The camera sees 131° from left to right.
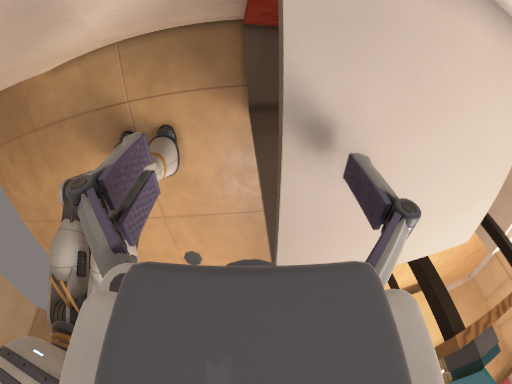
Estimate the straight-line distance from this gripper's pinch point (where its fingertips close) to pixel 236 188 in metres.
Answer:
0.877

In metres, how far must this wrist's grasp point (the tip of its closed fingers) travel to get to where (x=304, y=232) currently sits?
0.097

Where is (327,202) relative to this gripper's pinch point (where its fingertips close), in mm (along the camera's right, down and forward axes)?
(62, 26, 46)

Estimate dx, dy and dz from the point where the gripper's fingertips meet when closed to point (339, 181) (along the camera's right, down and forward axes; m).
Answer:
(0.068, 0.009, 0.033)

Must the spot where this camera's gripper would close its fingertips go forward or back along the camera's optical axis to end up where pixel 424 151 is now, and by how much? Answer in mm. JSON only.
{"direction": "forward", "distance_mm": 20}

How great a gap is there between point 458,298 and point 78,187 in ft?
14.289

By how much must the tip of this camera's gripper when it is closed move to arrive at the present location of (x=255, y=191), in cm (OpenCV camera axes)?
(0.1, 1.5, 89.1)

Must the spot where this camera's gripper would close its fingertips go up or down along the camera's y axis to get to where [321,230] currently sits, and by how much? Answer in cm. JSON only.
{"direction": "down", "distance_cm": 5.2}

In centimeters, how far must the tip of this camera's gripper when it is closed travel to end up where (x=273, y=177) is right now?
28.6

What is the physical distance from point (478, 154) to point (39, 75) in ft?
4.360

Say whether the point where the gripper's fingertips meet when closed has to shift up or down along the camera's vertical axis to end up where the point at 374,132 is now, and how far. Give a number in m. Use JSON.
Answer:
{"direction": "up", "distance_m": 0.025}

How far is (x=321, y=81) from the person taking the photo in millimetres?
118

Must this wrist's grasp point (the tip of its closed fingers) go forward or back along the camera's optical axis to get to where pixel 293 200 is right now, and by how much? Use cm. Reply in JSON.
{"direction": "forward", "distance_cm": 4.1}

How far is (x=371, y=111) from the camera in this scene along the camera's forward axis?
131mm

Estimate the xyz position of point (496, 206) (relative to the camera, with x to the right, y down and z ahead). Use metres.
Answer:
(1.247, 0.075, 0.678)

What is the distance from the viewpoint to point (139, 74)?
2.162 ft

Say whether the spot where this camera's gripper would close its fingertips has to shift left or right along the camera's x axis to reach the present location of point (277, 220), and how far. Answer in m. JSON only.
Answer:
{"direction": "right", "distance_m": 0.023}

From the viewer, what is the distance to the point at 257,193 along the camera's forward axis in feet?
3.381

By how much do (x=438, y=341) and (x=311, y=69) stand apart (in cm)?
276.7

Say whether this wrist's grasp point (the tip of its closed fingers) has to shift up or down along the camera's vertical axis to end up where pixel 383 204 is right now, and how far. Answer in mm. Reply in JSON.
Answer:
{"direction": "down", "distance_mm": 23}
